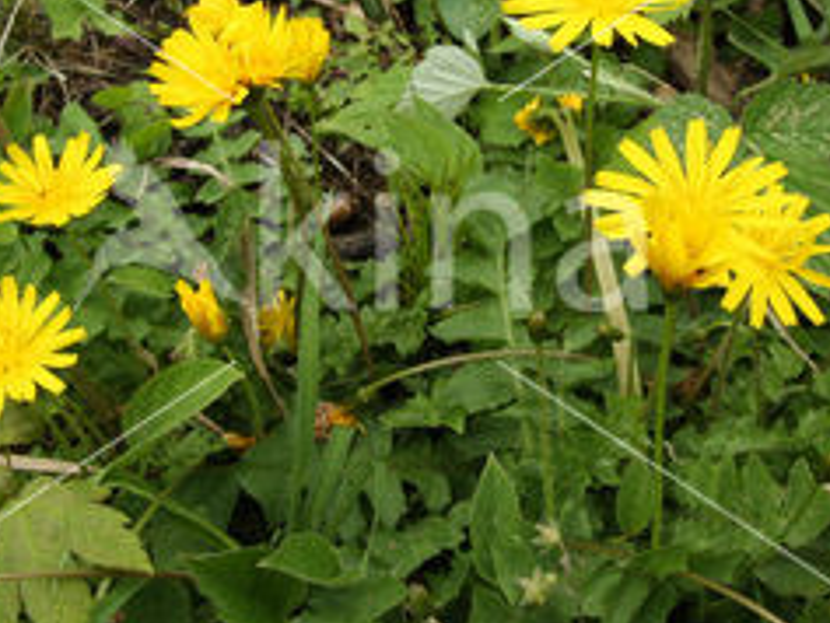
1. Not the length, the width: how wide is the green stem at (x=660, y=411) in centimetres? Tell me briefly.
Somewhere near 0.2 centimeters.
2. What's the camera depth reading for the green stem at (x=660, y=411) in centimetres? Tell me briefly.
24.9 centimeters or so.
